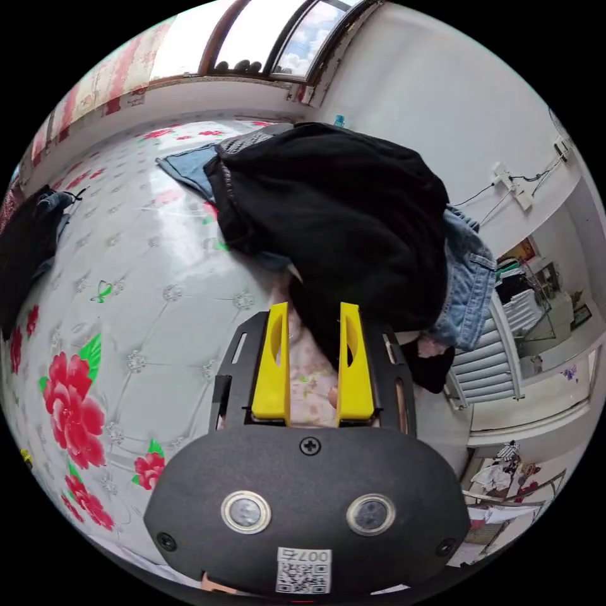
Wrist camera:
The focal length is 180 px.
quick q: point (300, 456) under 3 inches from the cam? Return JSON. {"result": true}
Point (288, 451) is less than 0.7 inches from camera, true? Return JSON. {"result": false}
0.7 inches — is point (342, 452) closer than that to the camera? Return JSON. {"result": false}
